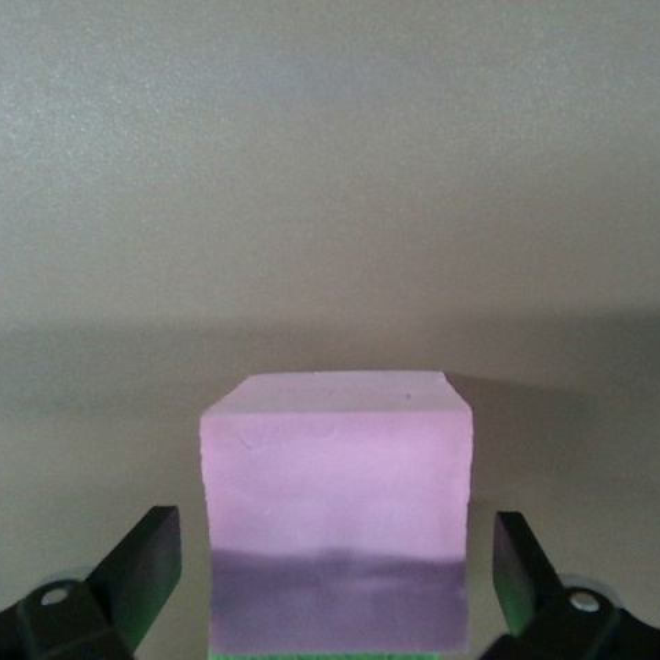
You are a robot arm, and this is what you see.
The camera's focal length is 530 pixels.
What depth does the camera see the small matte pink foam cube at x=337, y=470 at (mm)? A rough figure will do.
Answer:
119
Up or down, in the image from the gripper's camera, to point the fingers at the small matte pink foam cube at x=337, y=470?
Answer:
up
